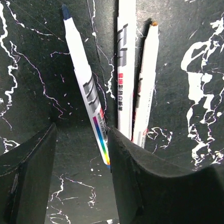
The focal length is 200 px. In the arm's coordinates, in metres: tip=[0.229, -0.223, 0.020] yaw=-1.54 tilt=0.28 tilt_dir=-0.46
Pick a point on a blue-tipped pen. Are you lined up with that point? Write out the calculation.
Blue-tipped pen: pixel (84, 89)
Spot straight below the gripper: (80, 124)
Gap right in the image ≈ 0.002 m
Gap up in the image ≈ 0.037 m
Image right, in the arm's axes = (cos(yaw), sin(yaw)) = (cos(-1.54), sin(-1.54)) = (0.031, -1.000)
Image up, in the arm's axes = (-sin(yaw), cos(yaw)) = (1.000, 0.031)
Move = gap right · image right + gap up · image up = 0.002 · (0.031, -1.000) + 0.037 · (1.000, 0.031) = (0.037, -0.001) m
Goal = tip + move = (0.229, -0.223) + (0.037, -0.001) = (0.266, -0.224) m
Distance to move = √(0.037² + (-0.001)²) = 0.037 m
Lined up (within 0.02 m)? 0.037 ≥ 0.02, so no
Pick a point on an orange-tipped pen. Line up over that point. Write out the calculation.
Orange-tipped pen: pixel (146, 82)
Spot straight below the gripper: (80, 124)
Gap right in the image ≈ 0.042 m
Gap up in the image ≈ 0.039 m
Image right, in the arm's axes = (cos(yaw), sin(yaw)) = (cos(-1.54), sin(-1.54)) = (0.031, -1.000)
Image up, in the arm's axes = (-sin(yaw), cos(yaw)) = (1.000, 0.031)
Move = gap right · image right + gap up · image up = 0.042 · (0.031, -1.000) + 0.039 · (1.000, 0.031) = (0.040, -0.041) m
Goal = tip + move = (0.229, -0.223) + (0.040, -0.041) = (0.269, -0.264) m
Distance to move = √(0.040² + (-0.041)²) = 0.057 m
Lined up before the move (within 0.02 m)? 0.057 ≥ 0.02, so no
